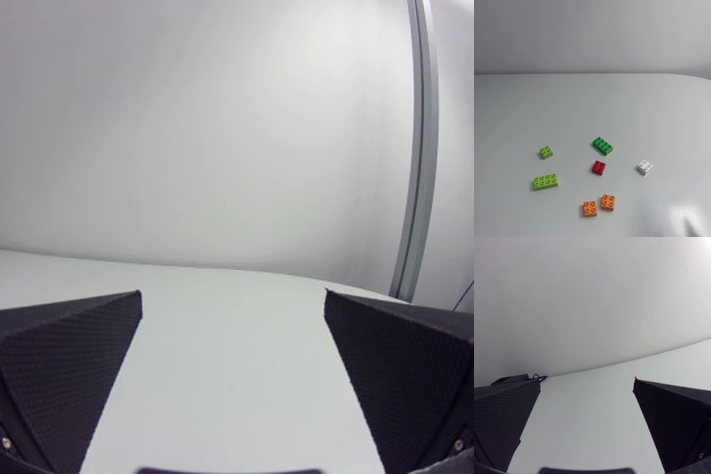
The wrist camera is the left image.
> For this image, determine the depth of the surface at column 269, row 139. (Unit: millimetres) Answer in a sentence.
The surface at column 269, row 139 sits 764 mm from the camera.
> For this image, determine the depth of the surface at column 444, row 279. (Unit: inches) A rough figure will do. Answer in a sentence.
The camera is separated from the surface at column 444, row 279 by 39 in.
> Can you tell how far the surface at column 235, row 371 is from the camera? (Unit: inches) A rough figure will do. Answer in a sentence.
The surface at column 235, row 371 sits 15 in from the camera.
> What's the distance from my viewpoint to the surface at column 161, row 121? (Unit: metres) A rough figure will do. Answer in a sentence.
The depth of the surface at column 161, row 121 is 0.71 m.
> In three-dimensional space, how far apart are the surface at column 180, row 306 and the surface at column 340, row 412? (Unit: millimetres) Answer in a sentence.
Between the surface at column 180, row 306 and the surface at column 340, row 412, the distance is 354 mm.
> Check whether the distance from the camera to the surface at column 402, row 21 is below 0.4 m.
No
